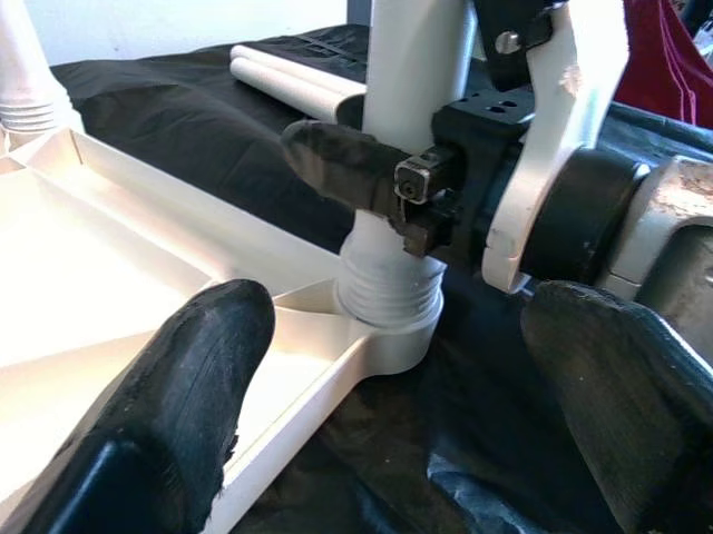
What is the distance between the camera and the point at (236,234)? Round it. 26 centimeters
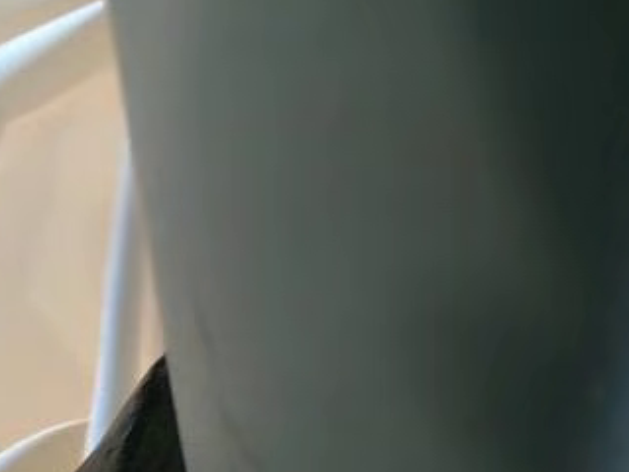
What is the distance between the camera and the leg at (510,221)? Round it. 5 centimeters
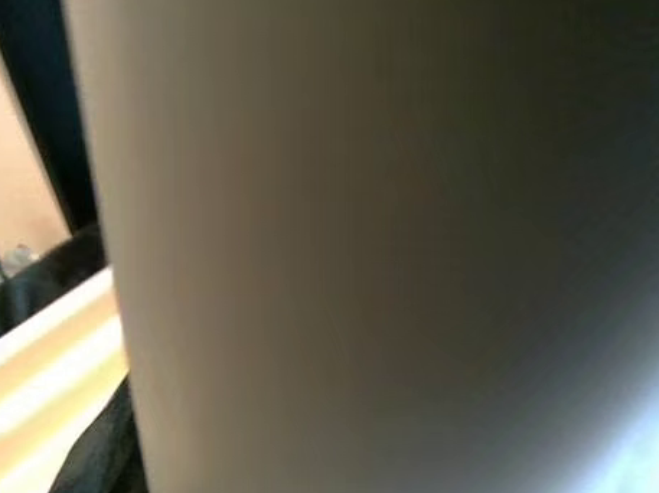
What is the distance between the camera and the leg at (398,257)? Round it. 5 centimeters
